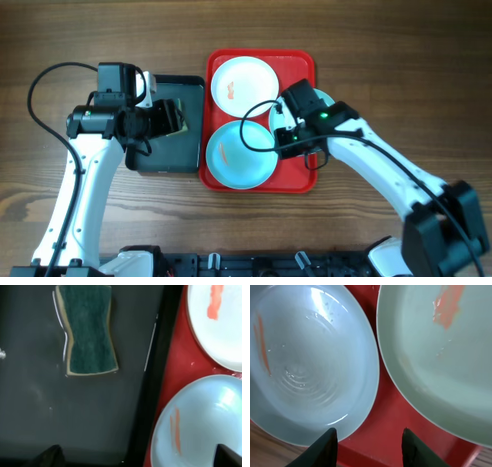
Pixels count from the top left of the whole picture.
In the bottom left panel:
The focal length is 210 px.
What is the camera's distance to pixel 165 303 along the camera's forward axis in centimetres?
24.3

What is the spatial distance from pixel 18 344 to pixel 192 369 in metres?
0.21

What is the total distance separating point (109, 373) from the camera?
24.8 centimetres

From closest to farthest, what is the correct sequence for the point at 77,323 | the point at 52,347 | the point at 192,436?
the point at 77,323 → the point at 52,347 → the point at 192,436

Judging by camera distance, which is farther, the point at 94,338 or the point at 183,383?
the point at 183,383

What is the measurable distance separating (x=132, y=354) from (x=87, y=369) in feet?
0.21

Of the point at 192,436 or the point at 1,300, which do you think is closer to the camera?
the point at 1,300

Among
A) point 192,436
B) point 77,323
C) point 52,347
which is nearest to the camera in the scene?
point 77,323

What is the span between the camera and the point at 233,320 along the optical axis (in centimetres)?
27.8

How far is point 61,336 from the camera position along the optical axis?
234 mm

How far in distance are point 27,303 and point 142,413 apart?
17.2 centimetres

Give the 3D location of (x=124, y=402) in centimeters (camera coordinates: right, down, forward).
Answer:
(0.5, 3.2, 25.6)

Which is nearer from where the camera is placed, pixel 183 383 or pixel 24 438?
pixel 24 438

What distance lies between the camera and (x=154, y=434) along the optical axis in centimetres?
25.6

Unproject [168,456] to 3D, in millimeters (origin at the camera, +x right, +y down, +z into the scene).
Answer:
(65, 109, 276)

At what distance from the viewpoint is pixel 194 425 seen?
0.918 feet

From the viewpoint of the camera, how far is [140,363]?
0.26 m

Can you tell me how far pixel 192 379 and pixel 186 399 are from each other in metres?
0.03

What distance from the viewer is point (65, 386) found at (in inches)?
9.43

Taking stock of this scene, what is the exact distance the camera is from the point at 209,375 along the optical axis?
11.01 inches

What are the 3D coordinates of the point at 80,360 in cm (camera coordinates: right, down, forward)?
(-4.0, -1.5, 21.4)

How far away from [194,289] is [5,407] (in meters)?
0.26

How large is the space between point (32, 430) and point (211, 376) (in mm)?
225
